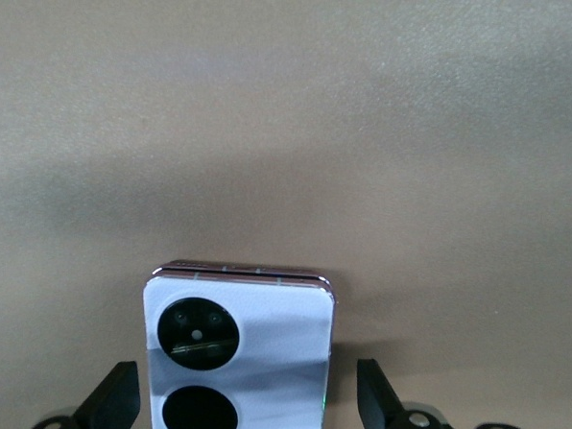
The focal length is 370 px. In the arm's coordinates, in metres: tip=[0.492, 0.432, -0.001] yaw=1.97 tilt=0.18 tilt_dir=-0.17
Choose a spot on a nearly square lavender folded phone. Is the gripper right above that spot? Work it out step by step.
Nearly square lavender folded phone: at (237, 369)
Spot straight below the gripper: (248, 367)
Error right in the picture ≈ -0.002 m
Error up in the picture ≈ 0.011 m
Picture right, in the arm's axes = (cos(yaw), sin(yaw)) = (cos(1.97), sin(1.97)) = (-0.389, 0.921)
Picture up, in the arm's axes = (-sin(yaw), cos(yaw)) = (-0.921, -0.389)
Move = error right · picture right + error up · picture up = -0.002 · (-0.389, 0.921) + 0.011 · (-0.921, -0.389) = (-0.009, -0.006) m
New position = tip + move = (0.492, 0.432) + (-0.009, -0.006) = (0.483, 0.426) m
Length of the move = √((-0.009)² + (-0.006)²) = 0.011 m
Lined up (within 0.02 m)? 0.011 < 0.02, so yes
